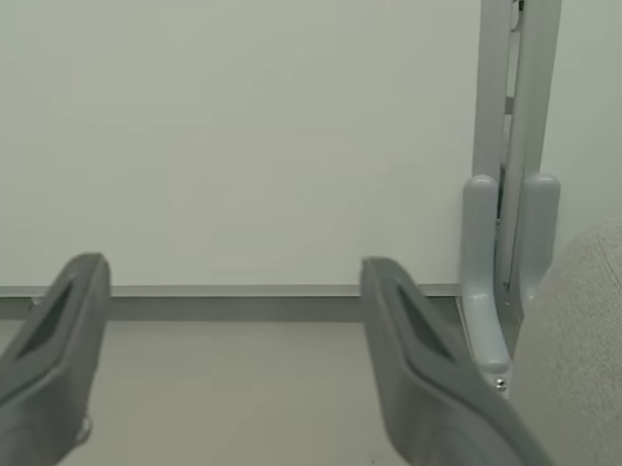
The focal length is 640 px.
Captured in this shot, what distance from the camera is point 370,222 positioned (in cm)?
84.6

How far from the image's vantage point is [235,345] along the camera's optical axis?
0.903m

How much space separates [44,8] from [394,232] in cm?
52.6

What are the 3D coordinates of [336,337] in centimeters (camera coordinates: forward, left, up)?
(90.8, -3.3, -14.9)

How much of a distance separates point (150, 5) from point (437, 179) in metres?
0.408

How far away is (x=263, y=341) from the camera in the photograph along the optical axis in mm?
906

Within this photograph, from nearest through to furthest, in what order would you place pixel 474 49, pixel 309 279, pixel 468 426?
pixel 468 426 → pixel 474 49 → pixel 309 279

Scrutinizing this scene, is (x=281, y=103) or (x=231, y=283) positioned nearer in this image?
(x=281, y=103)

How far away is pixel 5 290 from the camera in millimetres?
936

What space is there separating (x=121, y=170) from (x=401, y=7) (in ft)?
1.332

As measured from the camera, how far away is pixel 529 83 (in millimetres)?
749

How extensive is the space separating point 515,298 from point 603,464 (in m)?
0.479

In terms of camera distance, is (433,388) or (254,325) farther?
(254,325)

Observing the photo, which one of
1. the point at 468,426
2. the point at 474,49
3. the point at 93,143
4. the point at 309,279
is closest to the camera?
the point at 468,426

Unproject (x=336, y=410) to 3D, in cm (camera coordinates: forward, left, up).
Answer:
(78.8, -2.9, -21.7)

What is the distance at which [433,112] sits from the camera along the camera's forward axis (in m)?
0.773

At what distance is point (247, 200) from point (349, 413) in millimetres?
298

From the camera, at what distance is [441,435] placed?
0.082m

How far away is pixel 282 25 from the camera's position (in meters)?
0.729

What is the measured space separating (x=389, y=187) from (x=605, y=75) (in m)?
0.263

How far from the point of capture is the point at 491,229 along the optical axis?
0.826 meters

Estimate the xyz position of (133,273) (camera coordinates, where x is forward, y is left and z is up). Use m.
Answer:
(0.906, 0.263, -0.062)

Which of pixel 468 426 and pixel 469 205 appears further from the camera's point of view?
pixel 469 205
